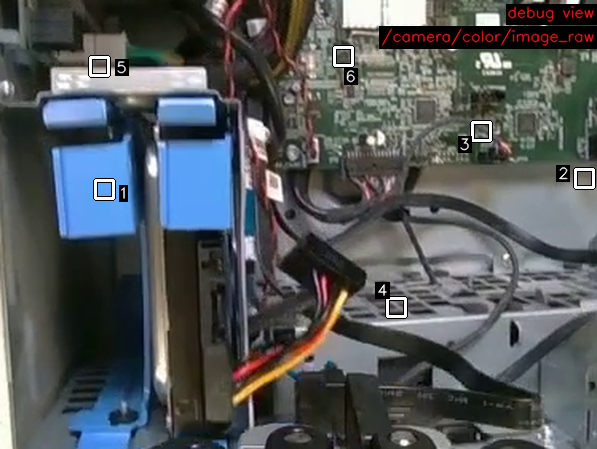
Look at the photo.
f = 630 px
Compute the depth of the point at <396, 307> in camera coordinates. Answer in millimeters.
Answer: 284
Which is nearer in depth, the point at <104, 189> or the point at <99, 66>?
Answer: point at <104, 189>
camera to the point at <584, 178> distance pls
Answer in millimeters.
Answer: 366
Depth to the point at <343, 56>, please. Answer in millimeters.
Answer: 324
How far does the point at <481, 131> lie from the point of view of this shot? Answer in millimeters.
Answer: 342
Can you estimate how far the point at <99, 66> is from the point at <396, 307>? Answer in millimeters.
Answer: 161
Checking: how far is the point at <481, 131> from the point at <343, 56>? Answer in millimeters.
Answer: 86
